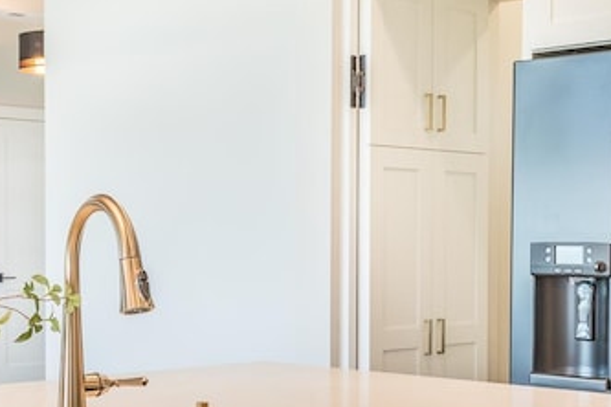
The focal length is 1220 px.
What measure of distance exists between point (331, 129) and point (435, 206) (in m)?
0.50

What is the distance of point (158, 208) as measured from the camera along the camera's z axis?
459 cm

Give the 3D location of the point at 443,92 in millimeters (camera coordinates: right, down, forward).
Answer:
(470, -379, 4259)

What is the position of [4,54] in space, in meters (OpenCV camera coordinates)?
(-1.80, -0.89, 7.27)

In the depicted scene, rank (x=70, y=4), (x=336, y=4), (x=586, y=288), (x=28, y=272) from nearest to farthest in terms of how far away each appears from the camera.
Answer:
(x=586, y=288), (x=336, y=4), (x=70, y=4), (x=28, y=272)

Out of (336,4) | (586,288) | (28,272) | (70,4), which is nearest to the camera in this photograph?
(586,288)

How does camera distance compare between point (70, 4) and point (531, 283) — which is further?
point (70, 4)

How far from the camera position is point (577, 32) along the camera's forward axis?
130 inches

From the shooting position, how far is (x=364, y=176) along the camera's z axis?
4012 mm

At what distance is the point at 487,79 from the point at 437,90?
0.29 meters

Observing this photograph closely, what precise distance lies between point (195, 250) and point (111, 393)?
2.05 m

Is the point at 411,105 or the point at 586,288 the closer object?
the point at 586,288

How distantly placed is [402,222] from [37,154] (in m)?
4.00

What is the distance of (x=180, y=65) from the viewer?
4532 mm

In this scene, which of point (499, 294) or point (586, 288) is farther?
point (499, 294)

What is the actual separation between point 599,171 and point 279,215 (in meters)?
1.33

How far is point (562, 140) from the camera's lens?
3.20 metres

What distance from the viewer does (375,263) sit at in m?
4.02

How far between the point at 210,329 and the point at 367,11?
126cm

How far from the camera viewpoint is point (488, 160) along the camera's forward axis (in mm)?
4457

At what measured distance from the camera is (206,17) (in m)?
4.44

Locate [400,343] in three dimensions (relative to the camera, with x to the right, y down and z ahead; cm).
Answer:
(32, 47, 409)

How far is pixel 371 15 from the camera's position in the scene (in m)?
4.02
